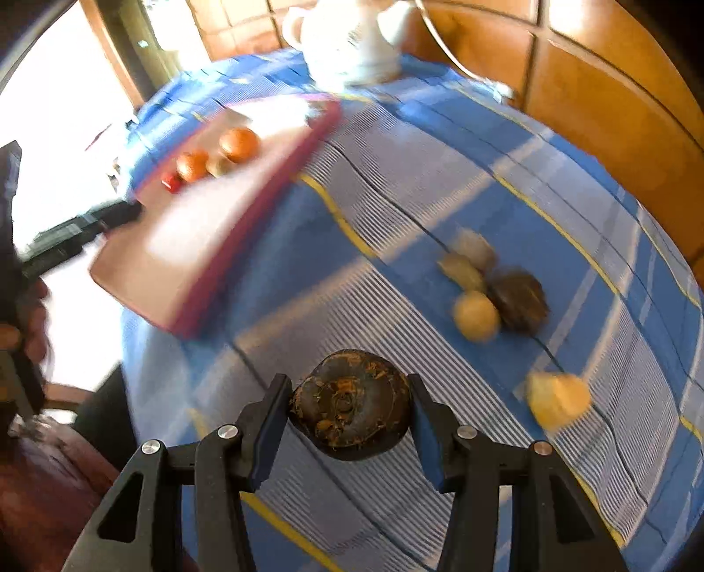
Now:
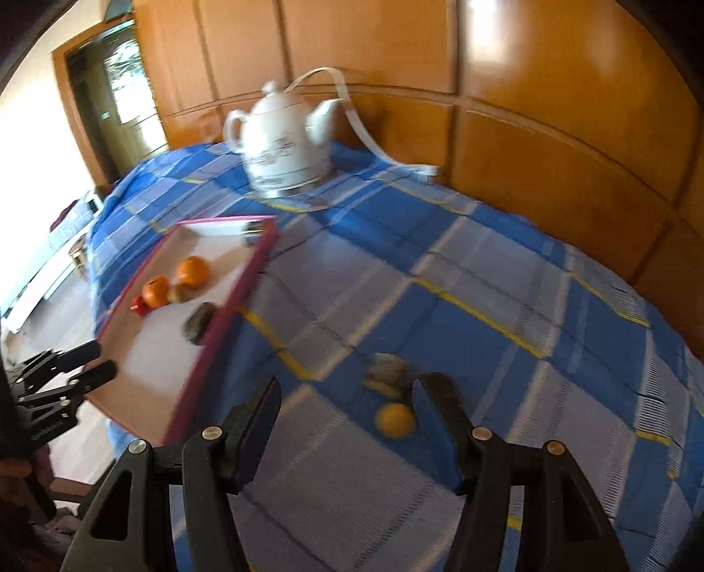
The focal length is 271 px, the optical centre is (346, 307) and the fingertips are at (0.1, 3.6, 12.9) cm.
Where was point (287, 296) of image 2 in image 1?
[349, 168]
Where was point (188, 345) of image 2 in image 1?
[224, 214]
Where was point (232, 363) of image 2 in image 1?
[275, 233]
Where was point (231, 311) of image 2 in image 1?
[280, 181]
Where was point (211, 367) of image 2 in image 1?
[247, 236]
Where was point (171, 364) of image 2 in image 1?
[199, 235]
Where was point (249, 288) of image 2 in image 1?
[304, 160]
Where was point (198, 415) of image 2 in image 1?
[224, 290]
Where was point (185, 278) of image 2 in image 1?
[230, 148]
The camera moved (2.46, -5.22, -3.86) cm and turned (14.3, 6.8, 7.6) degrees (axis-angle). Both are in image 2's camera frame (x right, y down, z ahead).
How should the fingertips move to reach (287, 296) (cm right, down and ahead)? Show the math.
Match in image 1: (349, 168)
Lens distortion: too large to triangulate
Depth ≈ 27.3 cm
Right of the camera ≈ -6.1 cm
Down from the camera ≈ -1.2 cm
Offset = (right, down, depth) − fingertips = (-6.1, -1.2, 27.3) − (0.1, 3.6, 12.9) = (-6.2, -4.8, 14.4) cm
Is that point where the fingertips would close? no
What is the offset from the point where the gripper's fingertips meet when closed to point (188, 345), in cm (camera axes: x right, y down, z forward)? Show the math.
Match in image 1: (224, 214)
Lens distortion: too large to triangulate
Depth ≈ 24.9 cm
Right of the camera ≈ -16.6 cm
Down from the camera ≈ 4.0 cm
Offset = (right, down, depth) − fingertips = (-16.6, 4.0, 24.9) − (0.1, 3.6, 12.9) = (-16.7, 0.4, 12.0) cm
Is that point where the fingertips would close? no
